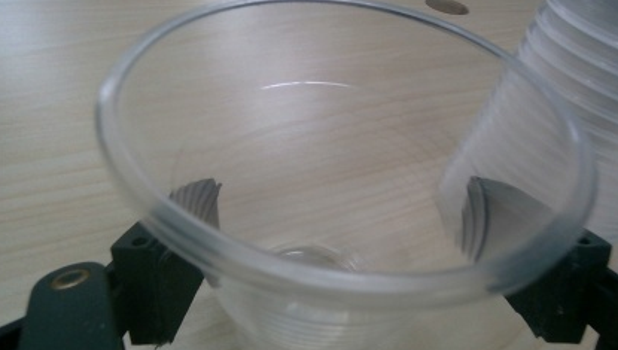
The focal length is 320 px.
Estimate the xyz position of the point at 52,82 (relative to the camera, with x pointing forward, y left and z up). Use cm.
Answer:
(19.5, 15.5, 5.6)

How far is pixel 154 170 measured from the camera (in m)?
0.151

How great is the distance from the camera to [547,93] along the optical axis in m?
0.098

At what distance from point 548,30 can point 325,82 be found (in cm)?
14.3

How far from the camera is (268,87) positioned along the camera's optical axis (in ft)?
0.699

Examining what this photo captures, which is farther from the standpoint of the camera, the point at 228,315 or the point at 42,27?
the point at 42,27

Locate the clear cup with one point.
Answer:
(344, 221)

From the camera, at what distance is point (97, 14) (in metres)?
0.261

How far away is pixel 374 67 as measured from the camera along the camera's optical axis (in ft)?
0.802

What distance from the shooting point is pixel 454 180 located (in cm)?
14.9

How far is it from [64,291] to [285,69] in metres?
0.200

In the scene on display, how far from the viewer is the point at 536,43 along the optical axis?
3.95 inches

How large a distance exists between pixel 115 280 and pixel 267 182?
97 millimetres

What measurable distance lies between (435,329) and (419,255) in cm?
3.1

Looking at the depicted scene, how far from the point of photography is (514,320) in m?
0.122

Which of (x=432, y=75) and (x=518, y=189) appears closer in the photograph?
(x=518, y=189)

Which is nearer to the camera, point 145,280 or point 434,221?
point 145,280

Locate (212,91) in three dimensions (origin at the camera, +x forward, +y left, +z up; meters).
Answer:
(0.203, 0.061, 0.052)
